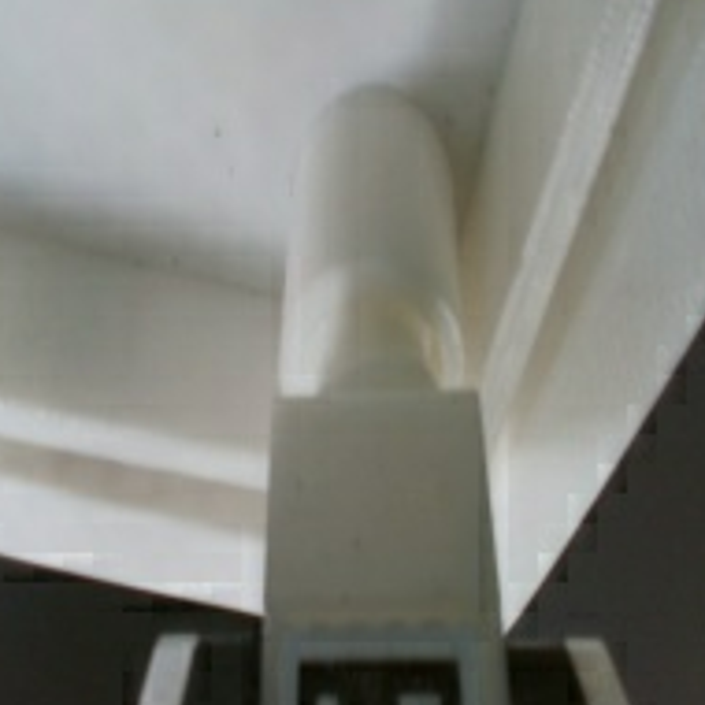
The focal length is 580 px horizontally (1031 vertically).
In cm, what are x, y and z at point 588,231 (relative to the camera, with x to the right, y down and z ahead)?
(3.8, -1.1, 9.5)

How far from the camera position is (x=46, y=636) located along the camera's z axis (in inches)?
8.61

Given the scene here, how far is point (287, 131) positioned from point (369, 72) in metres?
0.02

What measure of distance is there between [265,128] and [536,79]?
0.168 feet

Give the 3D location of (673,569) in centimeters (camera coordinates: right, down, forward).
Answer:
(10.3, 3.9, 19.2)

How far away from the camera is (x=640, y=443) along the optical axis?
6.42 inches

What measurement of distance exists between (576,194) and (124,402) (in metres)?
0.09

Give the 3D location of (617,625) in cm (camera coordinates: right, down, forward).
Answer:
(9.3, 5.4, 20.9)

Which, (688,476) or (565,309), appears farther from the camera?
(688,476)

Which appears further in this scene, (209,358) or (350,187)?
(209,358)

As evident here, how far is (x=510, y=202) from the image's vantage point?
106 millimetres

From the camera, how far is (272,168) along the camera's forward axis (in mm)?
122

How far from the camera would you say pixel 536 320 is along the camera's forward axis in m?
0.10

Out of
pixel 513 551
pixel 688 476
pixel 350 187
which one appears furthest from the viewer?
pixel 688 476

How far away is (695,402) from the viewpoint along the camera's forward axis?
155 mm

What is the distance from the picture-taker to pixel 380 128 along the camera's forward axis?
0.325ft

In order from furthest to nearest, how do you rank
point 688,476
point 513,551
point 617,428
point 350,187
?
point 688,476
point 513,551
point 617,428
point 350,187

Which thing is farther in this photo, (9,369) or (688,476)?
(688,476)

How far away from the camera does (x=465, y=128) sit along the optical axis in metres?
0.12

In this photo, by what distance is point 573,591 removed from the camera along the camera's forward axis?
0.20 meters

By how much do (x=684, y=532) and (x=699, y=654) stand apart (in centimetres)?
5.4

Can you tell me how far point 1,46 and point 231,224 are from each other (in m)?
0.05
